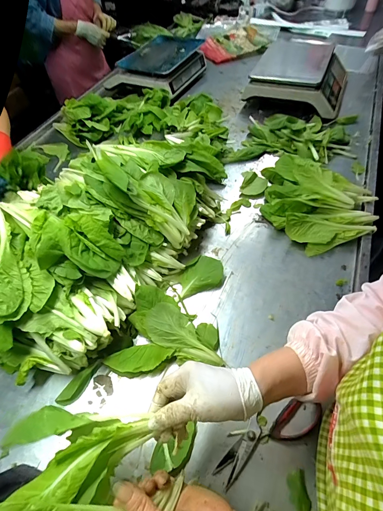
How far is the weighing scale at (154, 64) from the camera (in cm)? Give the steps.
Endpoints: (115, 65), (204, 71)
Physical size ≈ 37.4 cm
Size in pixels = √((204 − 115)² + (71 − 65)²) = 89 px
Focal length ≈ 280 px
Depth = focal length × physical size ÷ size in pixels = 280 × 37.4 ÷ 89 = 117.7 cm
